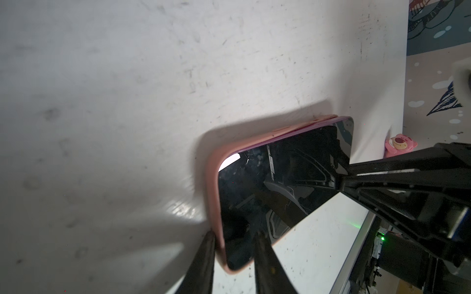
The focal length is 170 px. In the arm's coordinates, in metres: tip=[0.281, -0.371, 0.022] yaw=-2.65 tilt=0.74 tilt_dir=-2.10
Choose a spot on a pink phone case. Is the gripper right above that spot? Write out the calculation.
Pink phone case: pixel (213, 193)
Spot straight below the gripper: (232, 238)
Error right in the picture ≈ -0.012 m
Error up in the picture ≈ 0.027 m
Picture right, in the arm's axes = (cos(yaw), sin(yaw)) = (cos(-2.65), sin(-2.65)) = (-0.882, -0.472)
Picture up, in the arm's axes = (-sin(yaw), cos(yaw)) = (0.472, -0.882)
Move = error right * picture right + error up * picture up = -0.012 * (-0.882, -0.472) + 0.027 * (0.472, -0.882) = (0.023, -0.018) m
Target = tip + move = (0.281, -0.371) + (0.023, -0.018) = (0.304, -0.389) m
Distance to move = sqrt(0.023^2 + (-0.018)^2) = 0.029 m
Lined up (within 0.02 m)? 0.029 >= 0.02, so no
